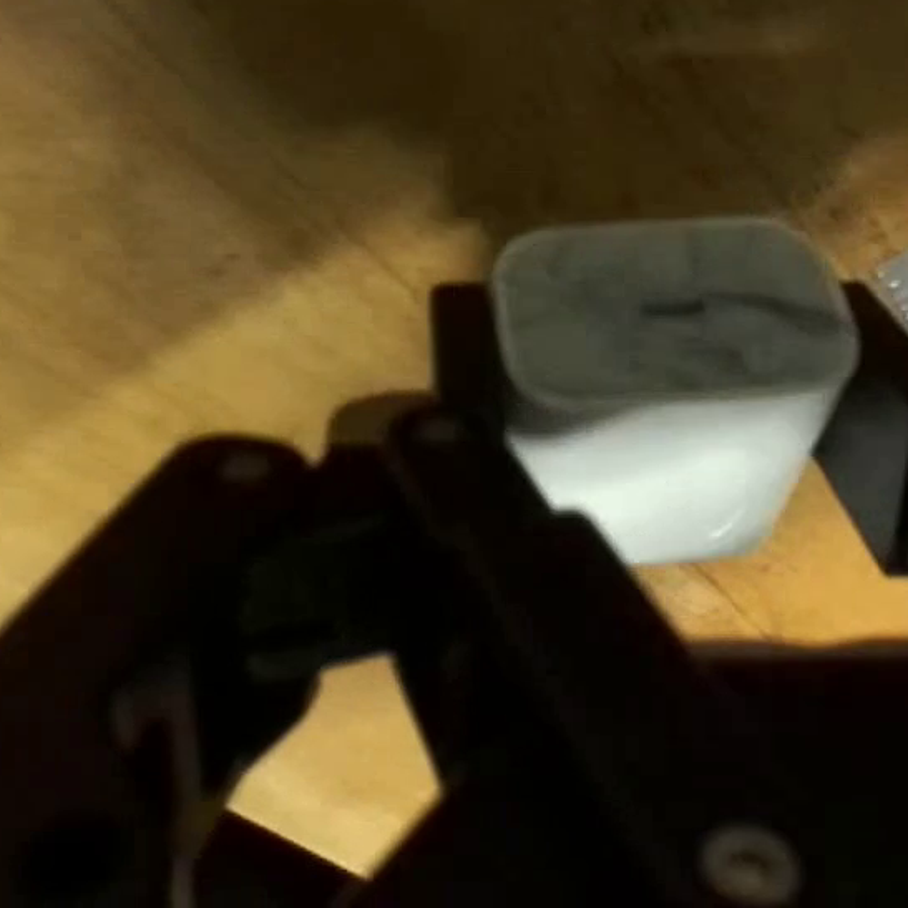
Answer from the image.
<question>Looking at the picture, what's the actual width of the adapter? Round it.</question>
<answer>Around 0.04 m</answer>
